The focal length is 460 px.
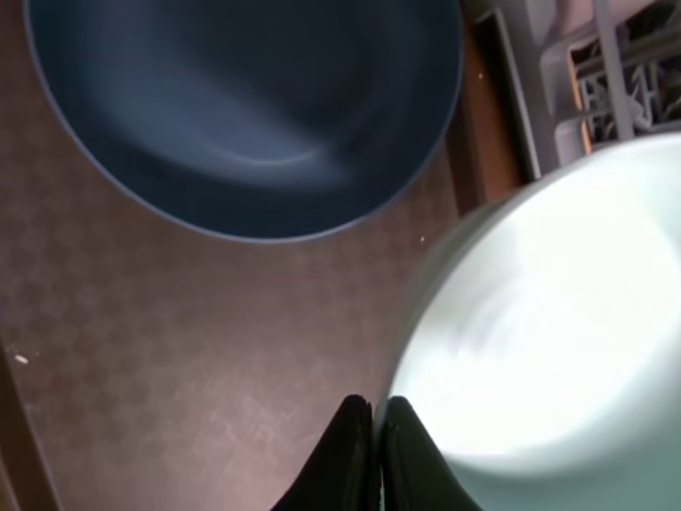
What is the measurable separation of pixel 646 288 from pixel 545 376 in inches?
1.50

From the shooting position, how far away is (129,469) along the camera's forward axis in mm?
275

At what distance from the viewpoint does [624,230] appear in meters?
0.118

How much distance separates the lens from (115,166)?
21.7 centimetres

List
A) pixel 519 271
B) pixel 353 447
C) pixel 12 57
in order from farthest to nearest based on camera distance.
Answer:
pixel 12 57, pixel 519 271, pixel 353 447

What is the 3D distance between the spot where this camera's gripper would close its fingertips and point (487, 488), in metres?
0.061

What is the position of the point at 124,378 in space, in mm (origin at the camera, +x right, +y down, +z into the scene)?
(-123, 70, 270)

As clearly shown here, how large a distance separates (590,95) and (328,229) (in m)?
0.153

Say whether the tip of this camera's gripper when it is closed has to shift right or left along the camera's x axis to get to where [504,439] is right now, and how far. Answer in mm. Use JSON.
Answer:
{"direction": "right", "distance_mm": 44}

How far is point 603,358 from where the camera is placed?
13.3 cm

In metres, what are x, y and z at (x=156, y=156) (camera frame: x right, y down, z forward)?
(-0.096, -0.052, 0.247)

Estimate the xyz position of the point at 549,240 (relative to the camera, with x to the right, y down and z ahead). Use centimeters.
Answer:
(5.6, -0.4, 12.0)

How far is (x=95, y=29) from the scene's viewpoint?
9.19 inches

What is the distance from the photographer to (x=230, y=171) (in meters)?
0.266

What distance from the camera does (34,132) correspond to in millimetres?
249

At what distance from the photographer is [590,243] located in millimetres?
121

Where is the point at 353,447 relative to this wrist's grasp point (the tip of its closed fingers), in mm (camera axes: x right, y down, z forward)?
(-3, -4, -23)

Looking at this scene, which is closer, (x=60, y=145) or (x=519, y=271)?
(x=519, y=271)

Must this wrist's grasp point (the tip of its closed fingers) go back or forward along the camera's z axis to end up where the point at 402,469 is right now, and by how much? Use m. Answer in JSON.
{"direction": "back", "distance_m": 0.030}

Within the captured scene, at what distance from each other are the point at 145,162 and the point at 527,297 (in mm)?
197

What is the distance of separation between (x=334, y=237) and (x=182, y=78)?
0.402ft

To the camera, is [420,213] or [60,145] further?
[420,213]

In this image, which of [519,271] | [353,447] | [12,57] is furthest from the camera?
[12,57]

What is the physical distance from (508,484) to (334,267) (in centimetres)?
17.5

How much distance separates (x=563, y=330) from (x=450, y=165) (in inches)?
7.25

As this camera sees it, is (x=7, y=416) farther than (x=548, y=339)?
Yes

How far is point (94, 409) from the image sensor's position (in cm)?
26.8
